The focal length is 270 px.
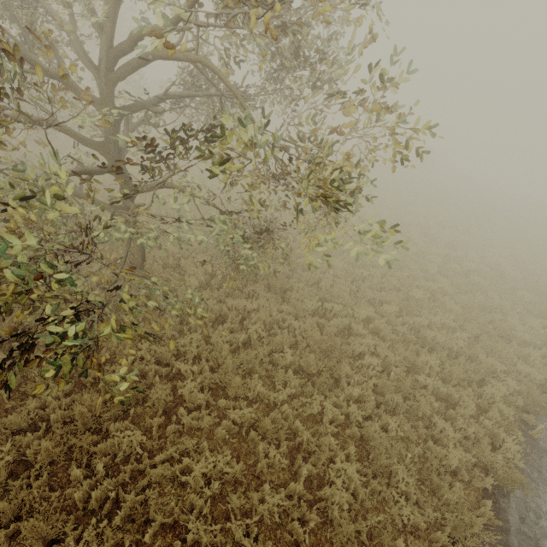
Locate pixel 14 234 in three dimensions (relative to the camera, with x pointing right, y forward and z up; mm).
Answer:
(-3412, 3609, 513)

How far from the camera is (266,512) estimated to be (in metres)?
4.27

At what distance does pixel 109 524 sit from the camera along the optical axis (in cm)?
409

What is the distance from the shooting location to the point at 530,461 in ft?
20.8

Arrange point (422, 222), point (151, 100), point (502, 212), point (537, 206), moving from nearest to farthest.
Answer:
point (151, 100) → point (422, 222) → point (502, 212) → point (537, 206)

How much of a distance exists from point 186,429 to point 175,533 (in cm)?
151

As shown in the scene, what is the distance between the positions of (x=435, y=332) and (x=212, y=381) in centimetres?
668

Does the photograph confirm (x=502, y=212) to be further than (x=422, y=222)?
Yes

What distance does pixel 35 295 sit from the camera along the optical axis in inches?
134

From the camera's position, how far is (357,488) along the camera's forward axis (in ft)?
16.3

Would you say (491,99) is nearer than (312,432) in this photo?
No

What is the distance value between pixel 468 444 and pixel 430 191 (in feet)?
84.6

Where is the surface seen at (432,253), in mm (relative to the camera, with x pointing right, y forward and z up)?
(8143, 14047, 1032)

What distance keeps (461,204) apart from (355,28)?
2527 cm

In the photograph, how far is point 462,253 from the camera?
14.2 metres

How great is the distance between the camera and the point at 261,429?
5.35m

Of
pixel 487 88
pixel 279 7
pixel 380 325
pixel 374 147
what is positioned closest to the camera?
pixel 279 7

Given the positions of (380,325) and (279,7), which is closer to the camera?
(279,7)

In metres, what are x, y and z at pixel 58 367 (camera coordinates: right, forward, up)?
(-2.54, 3.23, -1.12)

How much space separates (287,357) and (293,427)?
5.03 ft

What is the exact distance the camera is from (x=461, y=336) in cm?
896

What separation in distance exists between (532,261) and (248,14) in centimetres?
1935
